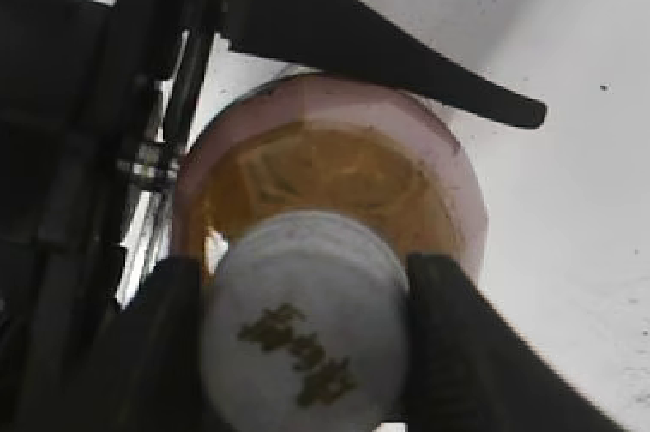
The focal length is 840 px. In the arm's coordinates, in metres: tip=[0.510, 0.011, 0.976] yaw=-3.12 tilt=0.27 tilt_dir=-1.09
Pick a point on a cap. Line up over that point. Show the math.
Cap: at (299, 330)
Where the gripper would land: (308, 321)
Offset right in the picture: about 0.000 m
Offset up in the picture: about 0.003 m
Picture right, in the arm's axes = (cos(yaw), sin(yaw)) = (cos(-3.12), sin(-3.12)) = (-1.000, -0.022)
Picture up, in the arm's axes = (-sin(yaw), cos(yaw)) = (0.022, -1.000)
Move = offset right * picture right + offset up * picture up = 0.000 * (-1.000, -0.022) + 0.003 * (0.022, -1.000) = (0.000, -0.003) m
Target = tip + move = (0.510, 0.011) + (0.000, -0.003) = (0.510, 0.008) m
Distance to move = sqrt(0.000^2 + (-0.003)^2) = 0.003 m
Lined up before the move (within 0.02 m)? 0.003 < 0.02, so yes
